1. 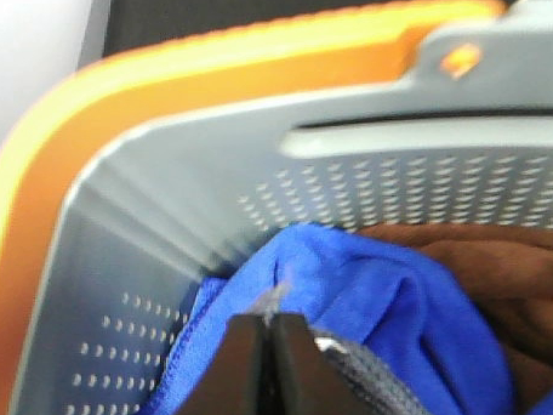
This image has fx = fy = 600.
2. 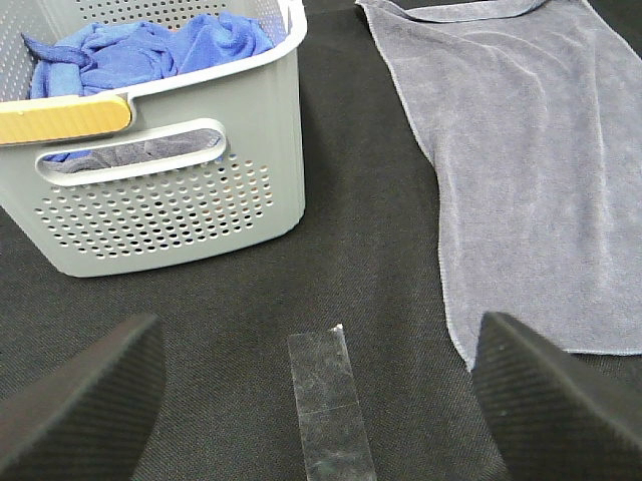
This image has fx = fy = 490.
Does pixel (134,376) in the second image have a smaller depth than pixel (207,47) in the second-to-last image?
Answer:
Yes
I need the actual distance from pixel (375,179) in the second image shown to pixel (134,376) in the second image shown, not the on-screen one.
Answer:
~16.0 inches
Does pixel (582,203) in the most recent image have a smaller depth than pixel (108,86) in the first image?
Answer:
No
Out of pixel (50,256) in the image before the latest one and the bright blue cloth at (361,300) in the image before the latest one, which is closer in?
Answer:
Pixel (50,256) in the image before the latest one
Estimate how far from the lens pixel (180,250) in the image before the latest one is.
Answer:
~10.5 inches
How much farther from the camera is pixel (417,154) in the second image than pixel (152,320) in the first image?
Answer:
9.9 inches
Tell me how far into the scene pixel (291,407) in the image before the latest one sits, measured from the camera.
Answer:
~3.3 inches
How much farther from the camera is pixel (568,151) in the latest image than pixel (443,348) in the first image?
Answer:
9.4 inches
